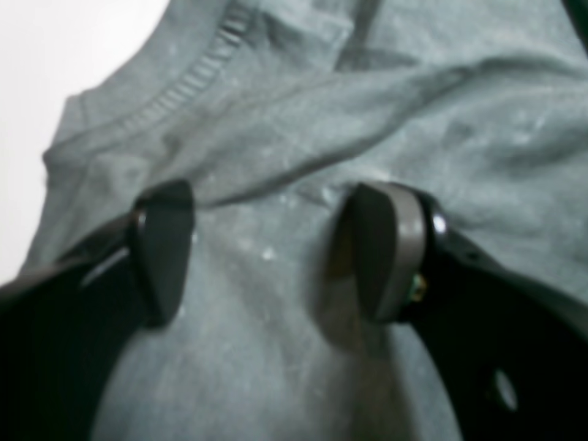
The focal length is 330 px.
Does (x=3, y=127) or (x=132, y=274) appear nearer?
(x=132, y=274)

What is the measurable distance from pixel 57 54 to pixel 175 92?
0.182 ft

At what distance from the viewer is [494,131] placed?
114 millimetres

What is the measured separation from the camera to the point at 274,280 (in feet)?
0.346

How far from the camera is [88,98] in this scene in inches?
4.57

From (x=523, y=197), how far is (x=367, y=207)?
6.0 centimetres

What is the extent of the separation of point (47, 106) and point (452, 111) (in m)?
0.145

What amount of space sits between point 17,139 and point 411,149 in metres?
0.141

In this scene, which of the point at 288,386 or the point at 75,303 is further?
the point at 288,386

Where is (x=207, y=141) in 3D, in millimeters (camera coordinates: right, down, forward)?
(-27, -25, 104)

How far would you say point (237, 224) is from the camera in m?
0.107

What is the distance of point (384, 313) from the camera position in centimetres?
8.7

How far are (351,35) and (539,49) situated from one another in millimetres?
64

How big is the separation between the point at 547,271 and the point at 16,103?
0.649 feet

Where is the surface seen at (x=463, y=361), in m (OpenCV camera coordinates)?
(0.038, 0.031, 0.075)

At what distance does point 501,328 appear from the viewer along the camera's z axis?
0.218 feet

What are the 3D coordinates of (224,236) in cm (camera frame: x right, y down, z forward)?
(-2.3, 0.5, 10.6)

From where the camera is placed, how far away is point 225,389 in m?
0.100

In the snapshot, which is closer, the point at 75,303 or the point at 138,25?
the point at 75,303

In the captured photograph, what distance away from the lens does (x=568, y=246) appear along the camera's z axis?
0.378 ft

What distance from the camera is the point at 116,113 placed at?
0.353 feet
